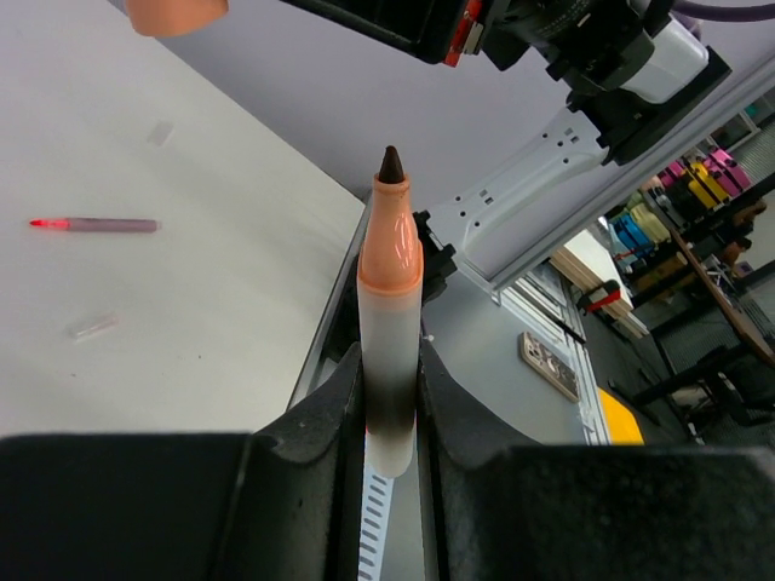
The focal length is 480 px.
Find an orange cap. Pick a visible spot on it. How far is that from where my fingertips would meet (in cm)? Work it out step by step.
Where the fingertips would meet: at (389, 352), depth ~ 14.9 cm
Orange cap: at (391, 253), depth ~ 9.9 cm
Forward = object depth - fingertip depth = 9.9 - 14.9 = -5.0 cm
Right of the fingertips ~ 0.1 cm
Down from the fingertips ~ -2.7 cm
Total distance = sqrt(forward**2 + right**2 + down**2) = sqrt((-5.0)**2 + 0.1**2 + (-2.7)**2) = 5.7 cm
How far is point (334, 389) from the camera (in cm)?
10.4
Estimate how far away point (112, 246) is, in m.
0.421
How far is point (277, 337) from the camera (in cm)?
49.0
